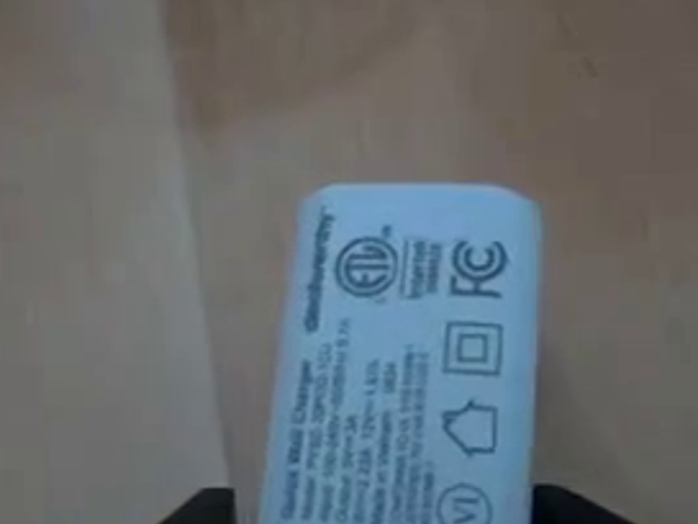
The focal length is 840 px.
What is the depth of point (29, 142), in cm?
14.6
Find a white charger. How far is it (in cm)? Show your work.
Location: (399, 401)
Edges: (264, 471), (530, 482)
Apparent size = √((530 − 264)² + (482 − 471)²) = 266 px
Real size ≈ 2.6 cm
Distance from the camera = focal length × real size ÷ apparent size = 840 × 2.6 ÷ 266 = 8.2 cm
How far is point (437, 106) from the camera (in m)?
0.130
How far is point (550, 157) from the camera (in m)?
0.123
